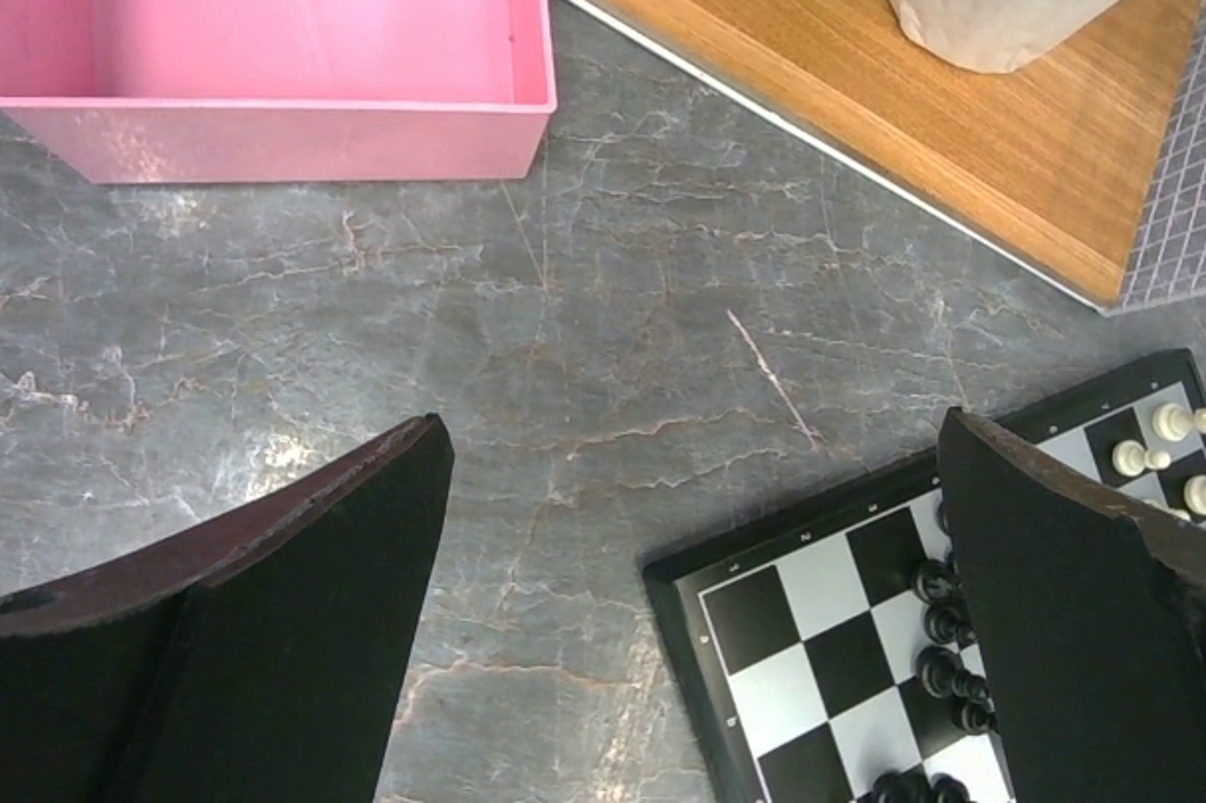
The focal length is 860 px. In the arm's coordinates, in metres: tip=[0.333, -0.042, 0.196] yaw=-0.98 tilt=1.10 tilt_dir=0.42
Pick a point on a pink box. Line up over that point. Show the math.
Pink box: pixel (266, 14)
Spot straight below the gripper: (541, 470)
Gap right in the picture: about -0.108 m
Gap up in the picture: about 0.164 m
Picture right, in the arm's axes = (cos(yaw), sin(yaw)) = (cos(-0.98), sin(-0.98)) = (0.557, -0.830)
Picture up, in the arm's axes = (-sin(yaw), cos(yaw)) = (0.830, 0.557)
Move = gap right * picture right + gap up * picture up = -0.108 * (0.557, -0.830) + 0.164 * (0.830, 0.557) = (0.076, 0.181) m
Target = tip + move = (0.333, -0.042) + (0.076, 0.181) = (0.409, 0.139) m
Distance to move = sqrt(0.076^2 + 0.181^2) = 0.196 m
Lined up before the move (within 0.02 m)? 0.196 >= 0.02, so no
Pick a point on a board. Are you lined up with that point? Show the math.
Board: pixel (786, 605)
Spot straight below the gripper: (541, 470)
Gap right in the picture: about 0.092 m
Gap up in the picture: about -0.051 m
Picture right, in the arm's axes = (cos(yaw), sin(yaw)) = (cos(-0.98), sin(-0.98)) = (0.557, -0.830)
Picture up, in the arm's axes = (-sin(yaw), cos(yaw)) = (0.830, 0.557)
Move = gap right * picture right + gap up * picture up = 0.092 * (0.557, -0.830) + (-0.051) * (0.830, 0.557) = (0.009, -0.105) m
Target = tip + move = (0.333, -0.042) + (0.009, -0.105) = (0.342, -0.147) m
Distance to move = sqrt(0.009^2 + (-0.105)^2) = 0.105 m
Lined up (within 0.02 m)? 0.105 >= 0.02, so no
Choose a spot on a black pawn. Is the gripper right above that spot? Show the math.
Black pawn: pixel (945, 619)
Spot straight below the gripper: (541, 470)
Gap right in the picture: about 0.159 m
Gap up in the picture: about -0.059 m
Picture right, in the arm's axes = (cos(yaw), sin(yaw)) = (cos(-0.98), sin(-0.98)) = (0.557, -0.830)
Picture up, in the arm's axes = (-sin(yaw), cos(yaw)) = (0.830, 0.557)
Move = gap right * picture right + gap up * picture up = 0.159 * (0.557, -0.830) + (-0.059) * (0.830, 0.557) = (0.040, -0.165) m
Target = tip + move = (0.333, -0.042) + (0.040, -0.165) = (0.373, -0.207) m
Distance to move = sqrt(0.040^2 + (-0.165)^2) = 0.170 m
Lined up (within 0.02 m)? 0.170 >= 0.02, so no
